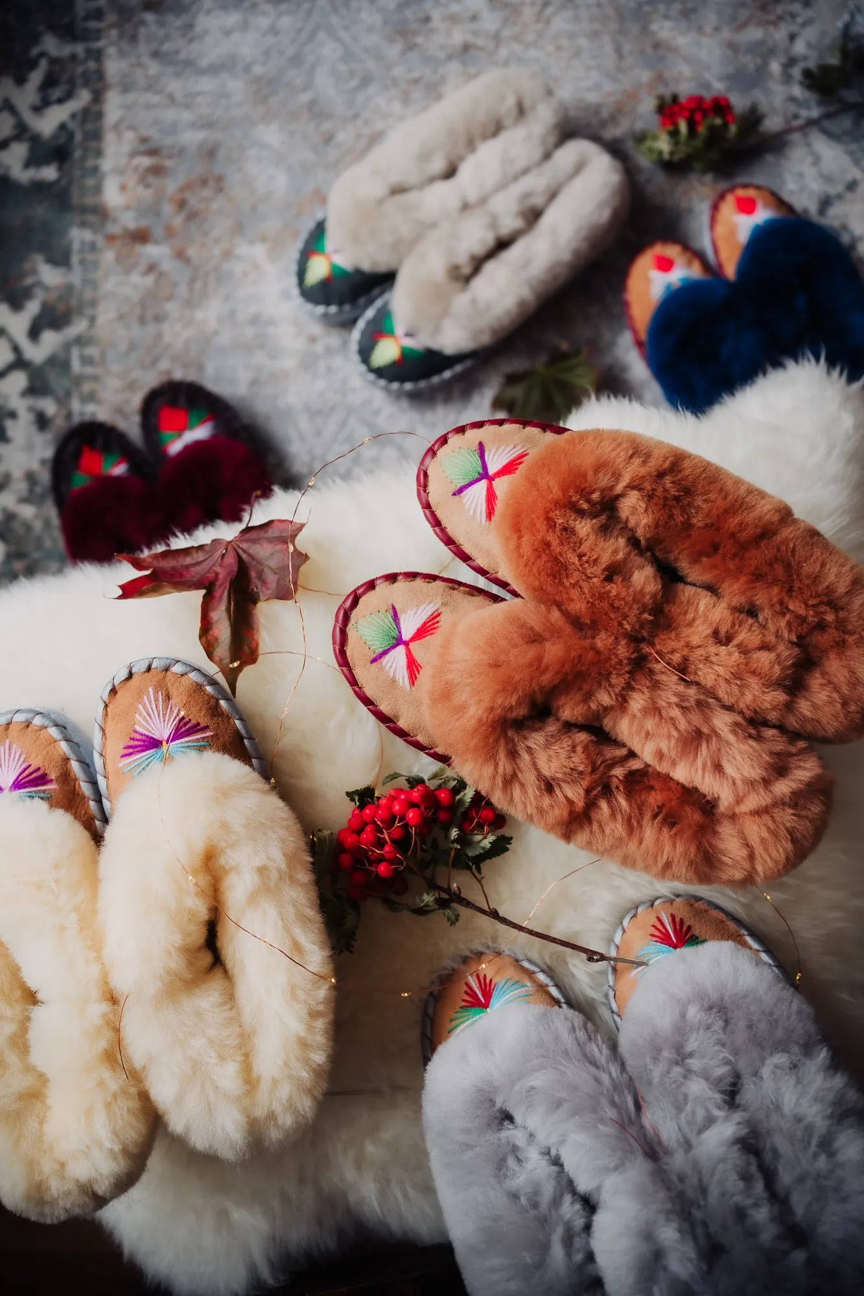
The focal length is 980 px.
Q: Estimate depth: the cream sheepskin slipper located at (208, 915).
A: The cream sheepskin slipper located at (208, 915) has a depth from the camera of 50.4 cm.
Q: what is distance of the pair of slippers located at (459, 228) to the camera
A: The pair of slippers located at (459, 228) has a depth from the camera of 70.4 cm.
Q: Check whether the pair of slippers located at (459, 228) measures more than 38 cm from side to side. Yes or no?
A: No.
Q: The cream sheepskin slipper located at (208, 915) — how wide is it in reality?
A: The span of the cream sheepskin slipper located at (208, 915) from edge to edge is 11.0 cm.
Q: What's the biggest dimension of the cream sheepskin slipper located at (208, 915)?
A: At its longest, the cream sheepskin slipper located at (208, 915) measures roughly 25.2 cm.
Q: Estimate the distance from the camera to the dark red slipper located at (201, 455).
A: The z-distance from the camera to the dark red slipper located at (201, 455) is 71.2 cm.
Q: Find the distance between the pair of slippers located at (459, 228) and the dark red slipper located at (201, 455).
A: Measured in 3D, the distance from the pair of slippers located at (459, 228) to the dark red slipper located at (201, 455) is 24.8 cm.
